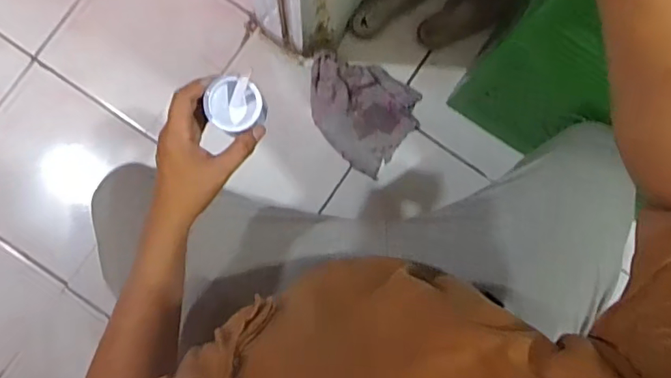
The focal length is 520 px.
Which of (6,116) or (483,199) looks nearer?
(483,199)

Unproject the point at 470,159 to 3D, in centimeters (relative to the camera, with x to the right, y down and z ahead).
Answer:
(30.0, -6.4, 114.6)

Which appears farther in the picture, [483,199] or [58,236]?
[58,236]

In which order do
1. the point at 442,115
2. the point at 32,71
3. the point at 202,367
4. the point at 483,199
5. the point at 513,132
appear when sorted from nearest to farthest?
1. the point at 202,367
2. the point at 483,199
3. the point at 513,132
4. the point at 32,71
5. the point at 442,115

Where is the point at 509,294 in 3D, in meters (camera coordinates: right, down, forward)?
(0.205, 0.125, 0.612)

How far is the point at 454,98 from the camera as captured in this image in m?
0.943

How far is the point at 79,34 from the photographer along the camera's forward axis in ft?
3.245

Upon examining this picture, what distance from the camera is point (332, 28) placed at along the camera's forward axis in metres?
0.906

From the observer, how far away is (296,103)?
3.197 feet

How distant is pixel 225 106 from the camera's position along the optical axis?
535 mm

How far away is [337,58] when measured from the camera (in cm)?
95.8

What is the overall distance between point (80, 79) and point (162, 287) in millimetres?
646

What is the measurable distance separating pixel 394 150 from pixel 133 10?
58.3 centimetres

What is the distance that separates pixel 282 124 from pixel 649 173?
693 millimetres

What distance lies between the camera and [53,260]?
965 millimetres

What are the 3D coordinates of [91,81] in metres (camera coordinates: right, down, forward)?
(-0.470, -0.207, 0.997)

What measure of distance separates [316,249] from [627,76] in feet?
1.407

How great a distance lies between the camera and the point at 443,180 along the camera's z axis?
0.975 meters

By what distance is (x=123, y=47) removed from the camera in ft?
3.360

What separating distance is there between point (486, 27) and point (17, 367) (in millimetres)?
1114

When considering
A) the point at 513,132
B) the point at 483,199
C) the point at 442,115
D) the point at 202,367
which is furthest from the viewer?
the point at 442,115

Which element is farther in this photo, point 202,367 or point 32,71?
point 32,71

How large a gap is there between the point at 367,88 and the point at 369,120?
0.192ft
